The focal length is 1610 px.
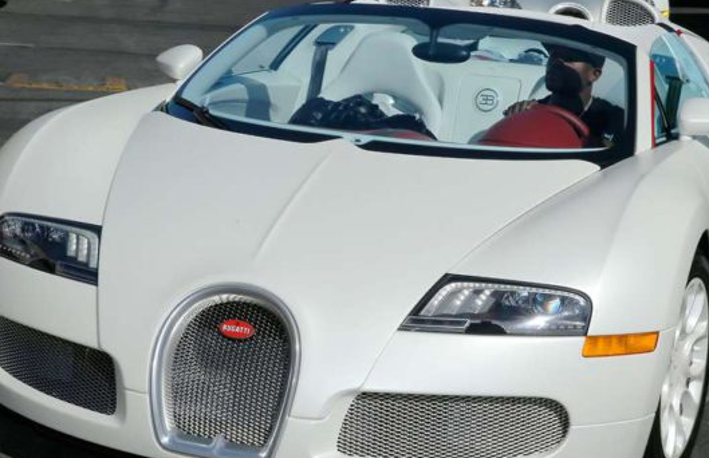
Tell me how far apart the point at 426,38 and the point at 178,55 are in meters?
0.94

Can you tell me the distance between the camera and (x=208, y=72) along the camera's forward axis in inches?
230

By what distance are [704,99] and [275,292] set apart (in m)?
1.97

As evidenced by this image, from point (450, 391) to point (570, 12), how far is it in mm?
10094

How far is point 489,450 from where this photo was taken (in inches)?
165

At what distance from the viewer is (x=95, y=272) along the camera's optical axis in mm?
4424

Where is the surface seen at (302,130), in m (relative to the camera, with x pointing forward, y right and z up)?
(5.29, -0.17, 0.32)

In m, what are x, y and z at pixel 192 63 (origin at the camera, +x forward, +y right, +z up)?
(6.08, -0.61, 0.62)

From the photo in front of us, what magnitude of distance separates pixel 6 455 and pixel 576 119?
7.22ft

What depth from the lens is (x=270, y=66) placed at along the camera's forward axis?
20.1 ft

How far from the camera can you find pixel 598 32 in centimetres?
589

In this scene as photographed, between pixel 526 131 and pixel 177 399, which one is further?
pixel 526 131

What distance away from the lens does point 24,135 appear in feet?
17.4

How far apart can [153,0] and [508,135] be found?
14.0 m

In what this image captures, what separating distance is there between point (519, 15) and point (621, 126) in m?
0.85

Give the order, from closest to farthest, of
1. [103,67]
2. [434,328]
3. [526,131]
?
[434,328] < [526,131] < [103,67]

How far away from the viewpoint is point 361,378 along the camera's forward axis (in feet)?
13.4

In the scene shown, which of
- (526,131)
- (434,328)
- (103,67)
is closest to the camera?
(434,328)

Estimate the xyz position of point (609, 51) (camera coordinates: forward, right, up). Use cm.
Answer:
(574, 91, 63)

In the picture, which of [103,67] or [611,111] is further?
[103,67]

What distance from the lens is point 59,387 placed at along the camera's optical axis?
4.41 meters

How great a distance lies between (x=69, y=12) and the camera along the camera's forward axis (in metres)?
17.1
